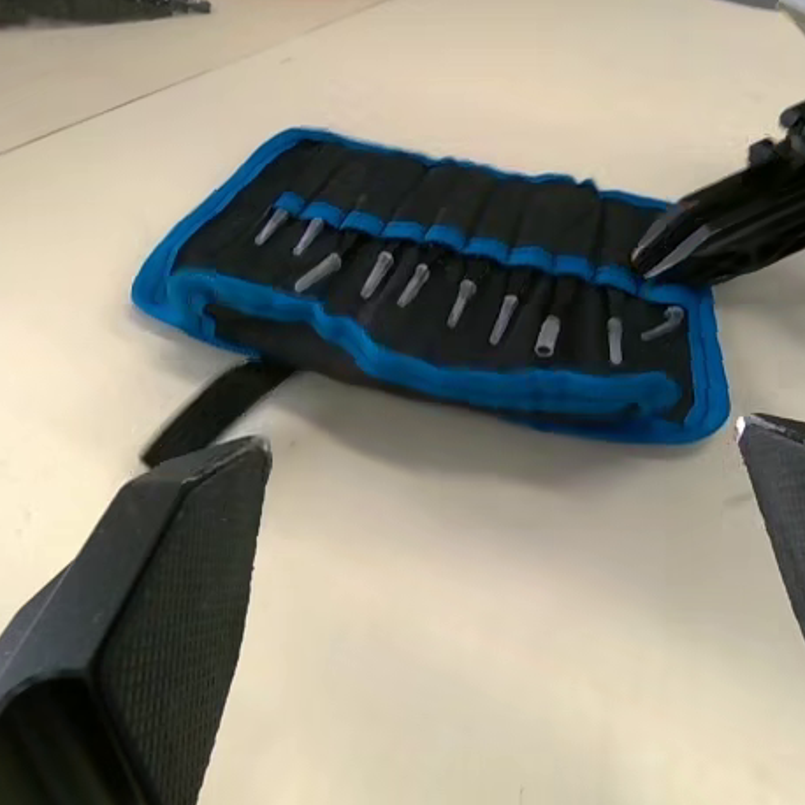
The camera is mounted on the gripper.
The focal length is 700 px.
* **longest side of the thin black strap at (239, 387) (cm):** 5.3
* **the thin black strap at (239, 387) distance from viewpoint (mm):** 225
